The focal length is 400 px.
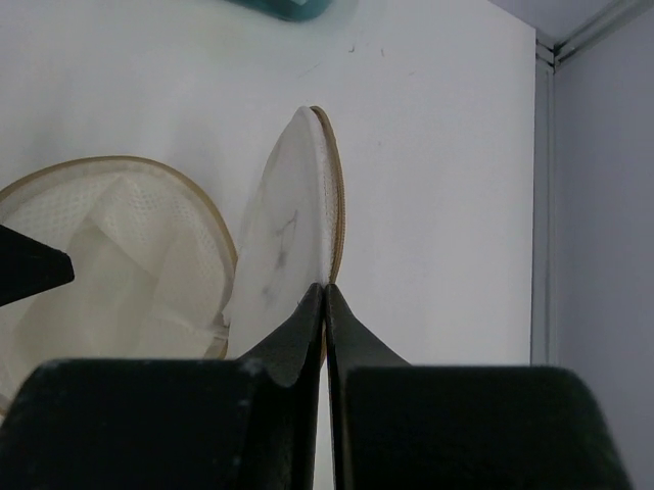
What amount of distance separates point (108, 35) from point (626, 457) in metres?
0.682

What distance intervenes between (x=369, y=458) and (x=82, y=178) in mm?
316

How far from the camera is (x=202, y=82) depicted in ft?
1.258

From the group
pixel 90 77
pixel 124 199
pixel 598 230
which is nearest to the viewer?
pixel 124 199

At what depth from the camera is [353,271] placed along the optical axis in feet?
1.328

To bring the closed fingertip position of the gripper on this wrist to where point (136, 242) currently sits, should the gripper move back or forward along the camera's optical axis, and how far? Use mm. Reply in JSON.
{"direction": "forward", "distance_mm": 156}

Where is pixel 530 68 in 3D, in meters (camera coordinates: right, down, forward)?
(0.308, -0.268, 0.604)

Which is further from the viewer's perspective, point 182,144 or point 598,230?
point 598,230

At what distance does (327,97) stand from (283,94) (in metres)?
0.051

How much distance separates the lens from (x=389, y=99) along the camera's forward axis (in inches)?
18.68

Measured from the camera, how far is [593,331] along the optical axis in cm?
50.9

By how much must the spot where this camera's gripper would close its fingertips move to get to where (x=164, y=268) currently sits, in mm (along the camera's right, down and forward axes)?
(-126, 1, 164)

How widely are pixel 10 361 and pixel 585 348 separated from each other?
1.965 ft

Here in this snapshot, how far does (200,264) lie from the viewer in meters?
0.317

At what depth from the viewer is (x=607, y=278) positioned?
510 mm

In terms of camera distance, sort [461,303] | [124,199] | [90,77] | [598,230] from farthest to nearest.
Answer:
1. [598,230]
2. [461,303]
3. [90,77]
4. [124,199]

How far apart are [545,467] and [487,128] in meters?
0.570

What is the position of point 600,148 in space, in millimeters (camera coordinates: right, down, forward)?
(388, -137, 565)

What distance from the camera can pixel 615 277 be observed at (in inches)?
19.69

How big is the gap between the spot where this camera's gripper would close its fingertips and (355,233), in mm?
269

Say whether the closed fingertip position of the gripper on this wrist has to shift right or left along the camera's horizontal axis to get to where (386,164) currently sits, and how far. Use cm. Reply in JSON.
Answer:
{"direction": "right", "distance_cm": 6.8}

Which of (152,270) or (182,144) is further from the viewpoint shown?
(182,144)

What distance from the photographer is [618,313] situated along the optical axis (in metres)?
0.486

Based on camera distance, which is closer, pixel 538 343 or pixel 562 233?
pixel 538 343

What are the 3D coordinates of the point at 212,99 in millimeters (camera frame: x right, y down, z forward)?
(-112, -140, 384)

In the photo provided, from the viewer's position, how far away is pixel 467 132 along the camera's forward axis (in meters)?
0.516

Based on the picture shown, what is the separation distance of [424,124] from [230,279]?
1.027ft
